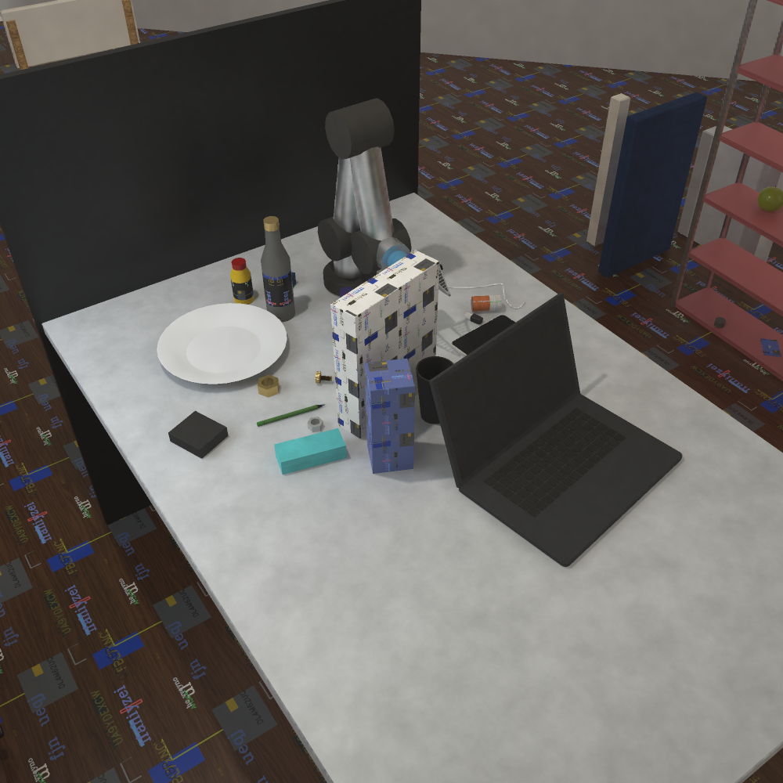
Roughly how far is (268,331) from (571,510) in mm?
737

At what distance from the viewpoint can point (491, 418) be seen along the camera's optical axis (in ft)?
4.93

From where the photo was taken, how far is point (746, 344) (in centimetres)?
281.6

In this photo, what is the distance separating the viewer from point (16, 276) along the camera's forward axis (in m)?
3.15

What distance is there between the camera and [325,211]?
212.1cm

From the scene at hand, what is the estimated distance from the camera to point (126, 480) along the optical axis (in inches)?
88.25

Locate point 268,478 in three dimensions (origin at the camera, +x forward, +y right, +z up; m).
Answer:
(1.518, -0.214, -0.151)

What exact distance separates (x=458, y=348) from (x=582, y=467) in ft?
1.28

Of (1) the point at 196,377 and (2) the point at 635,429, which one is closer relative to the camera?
(2) the point at 635,429

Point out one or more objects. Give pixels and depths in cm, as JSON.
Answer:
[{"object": "nut", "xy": [268, 385], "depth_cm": 169.7}, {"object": "plate", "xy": [221, 343], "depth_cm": 179.0}]

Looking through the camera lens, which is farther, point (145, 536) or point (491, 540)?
point (145, 536)

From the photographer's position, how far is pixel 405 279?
1.48 metres

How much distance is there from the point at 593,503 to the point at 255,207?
1.04 metres

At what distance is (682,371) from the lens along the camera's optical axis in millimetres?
2742

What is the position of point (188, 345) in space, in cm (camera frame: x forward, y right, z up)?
(178.5, -41.8, 9.4)

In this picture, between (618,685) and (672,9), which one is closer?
(618,685)

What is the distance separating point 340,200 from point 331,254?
136 mm

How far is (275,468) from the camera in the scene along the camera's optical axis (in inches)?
60.41
